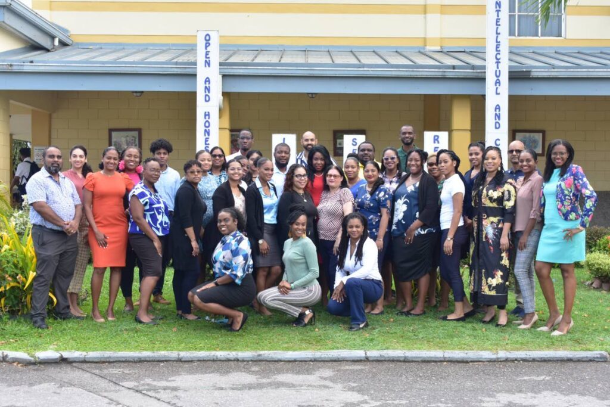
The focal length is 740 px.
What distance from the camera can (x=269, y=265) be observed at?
27.4ft

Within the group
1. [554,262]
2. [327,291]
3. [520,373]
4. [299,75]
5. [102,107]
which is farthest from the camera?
[102,107]

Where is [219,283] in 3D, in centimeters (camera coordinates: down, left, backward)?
(82, 88, -756)

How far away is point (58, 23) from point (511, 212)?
1255 cm

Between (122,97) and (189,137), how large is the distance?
1732mm

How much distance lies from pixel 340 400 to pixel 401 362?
1.30 m

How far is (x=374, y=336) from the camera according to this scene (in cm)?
738

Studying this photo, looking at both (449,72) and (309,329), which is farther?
(449,72)

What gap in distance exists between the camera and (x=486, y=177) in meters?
7.97

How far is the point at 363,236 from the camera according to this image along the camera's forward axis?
7.96 metres

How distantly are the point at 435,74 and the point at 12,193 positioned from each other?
8.75m

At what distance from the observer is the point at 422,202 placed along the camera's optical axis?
8180 millimetres

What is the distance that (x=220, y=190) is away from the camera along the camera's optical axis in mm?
8094

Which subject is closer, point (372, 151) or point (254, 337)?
point (254, 337)

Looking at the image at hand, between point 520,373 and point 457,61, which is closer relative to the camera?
point 520,373

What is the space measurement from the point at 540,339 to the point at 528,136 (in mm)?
10164

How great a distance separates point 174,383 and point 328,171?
10.9 feet

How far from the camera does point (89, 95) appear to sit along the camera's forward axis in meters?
16.4

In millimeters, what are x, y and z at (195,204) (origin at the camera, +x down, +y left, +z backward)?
(13, 1183, -7977)

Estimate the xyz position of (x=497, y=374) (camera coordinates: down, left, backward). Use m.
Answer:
(1.46, -1.64, -6.27)

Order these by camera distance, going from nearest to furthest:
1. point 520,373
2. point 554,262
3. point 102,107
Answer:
point 520,373 → point 554,262 → point 102,107

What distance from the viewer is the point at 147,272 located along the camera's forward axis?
7.91 metres

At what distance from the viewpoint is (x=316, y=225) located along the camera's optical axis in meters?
8.53
